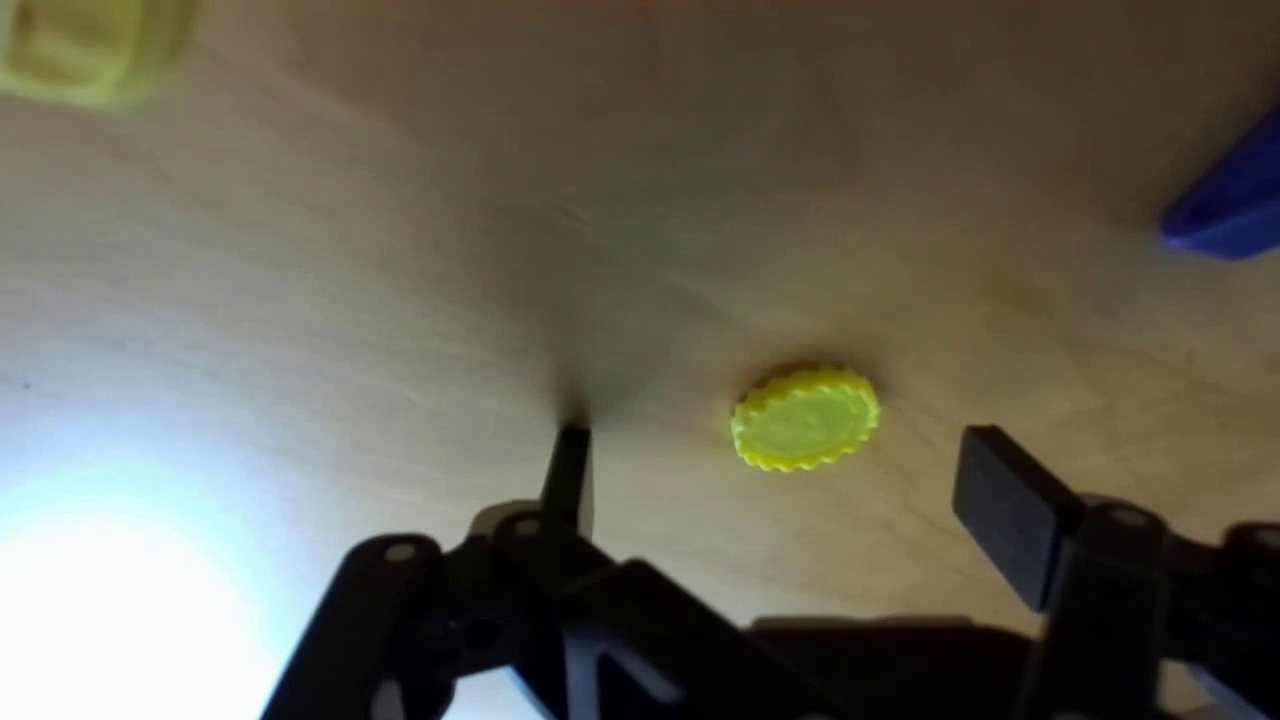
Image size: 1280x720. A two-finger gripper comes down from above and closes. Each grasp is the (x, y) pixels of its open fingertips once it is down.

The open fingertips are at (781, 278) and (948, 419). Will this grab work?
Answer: No

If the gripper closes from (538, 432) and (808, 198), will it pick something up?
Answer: No

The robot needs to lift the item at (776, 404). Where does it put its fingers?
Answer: [[682, 443], [906, 379]]

